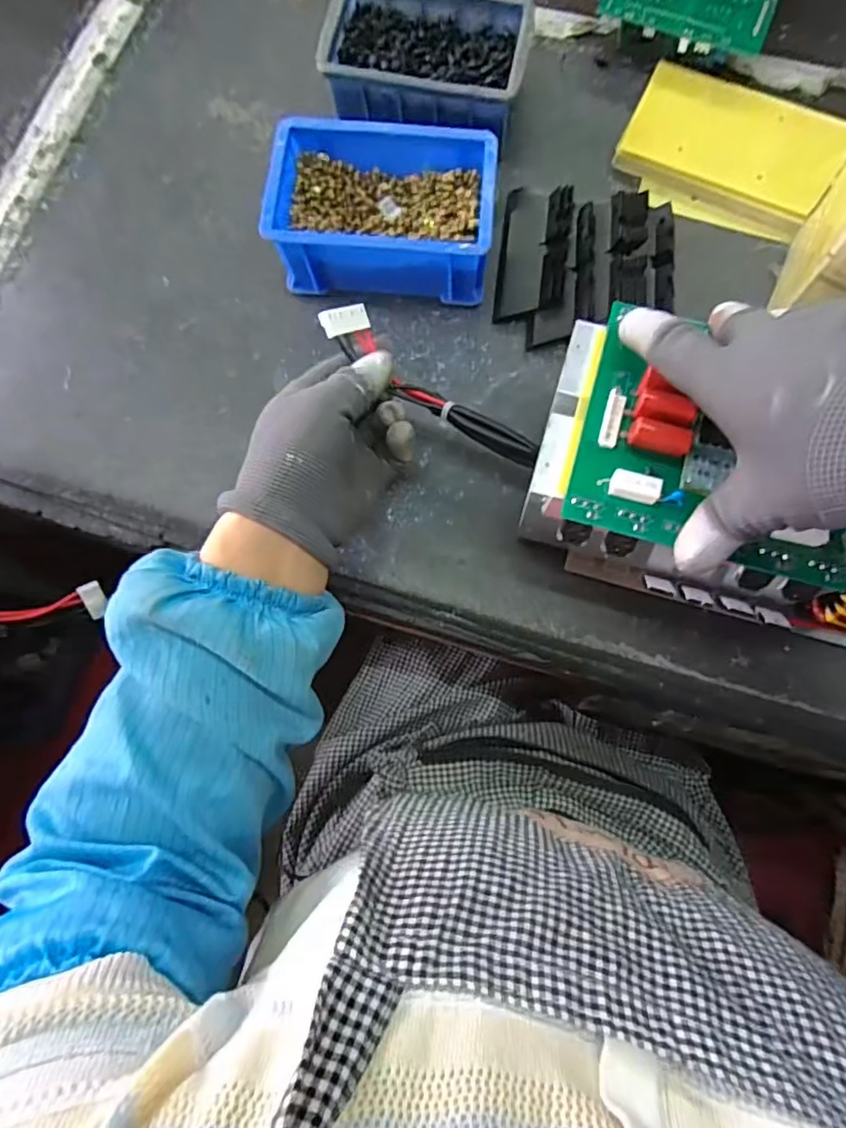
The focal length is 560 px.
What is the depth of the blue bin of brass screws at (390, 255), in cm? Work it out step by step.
Opposite edges: (260, 212), (494, 212)
Actual size ≈ 16.5 cm
Apparent size = 494 - 260 = 234 px
Depth = focal length * actual size / apparent size = 560 * 16.5 / 234 = 39.5 cm
